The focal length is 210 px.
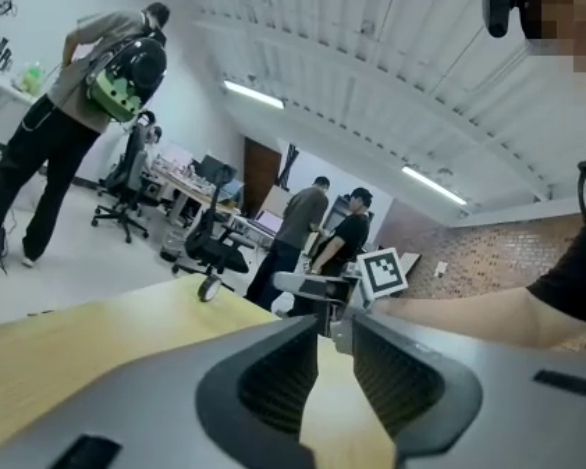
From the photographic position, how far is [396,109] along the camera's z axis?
7.344 feet

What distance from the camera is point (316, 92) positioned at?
2.82 m

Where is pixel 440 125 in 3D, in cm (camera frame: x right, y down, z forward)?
(184.1, -137.1, 202.6)

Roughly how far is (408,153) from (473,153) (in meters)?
1.11

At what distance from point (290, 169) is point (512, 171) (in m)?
4.54

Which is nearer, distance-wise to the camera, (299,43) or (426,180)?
(299,43)

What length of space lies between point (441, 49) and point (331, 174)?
3.71 meters

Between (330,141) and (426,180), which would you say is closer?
(426,180)

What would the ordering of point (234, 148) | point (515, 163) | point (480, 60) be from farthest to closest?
point (234, 148)
point (515, 163)
point (480, 60)

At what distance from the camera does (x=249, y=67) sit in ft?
9.79

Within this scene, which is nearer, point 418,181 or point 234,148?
point 418,181

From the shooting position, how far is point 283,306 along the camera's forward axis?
2510 millimetres

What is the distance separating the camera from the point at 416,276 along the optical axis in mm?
4256

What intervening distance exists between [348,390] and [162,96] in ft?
13.45

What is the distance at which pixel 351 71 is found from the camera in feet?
6.11

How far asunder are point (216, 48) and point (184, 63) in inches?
24.79

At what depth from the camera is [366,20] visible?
129.5cm

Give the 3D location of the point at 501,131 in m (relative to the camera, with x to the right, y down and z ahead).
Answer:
(2.278, -1.113, 1.449)

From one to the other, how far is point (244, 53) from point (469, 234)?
5.06 metres

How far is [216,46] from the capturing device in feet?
9.08

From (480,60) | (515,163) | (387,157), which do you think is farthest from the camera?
(387,157)

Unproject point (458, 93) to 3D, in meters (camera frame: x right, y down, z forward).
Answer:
(1.668, -1.446, 1.452)

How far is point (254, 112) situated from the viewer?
4059mm
